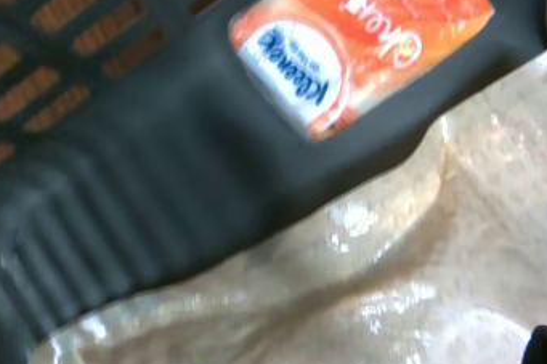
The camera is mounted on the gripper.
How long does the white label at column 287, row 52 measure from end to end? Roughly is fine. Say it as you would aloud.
Four centimetres.
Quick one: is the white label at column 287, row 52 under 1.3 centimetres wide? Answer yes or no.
No.
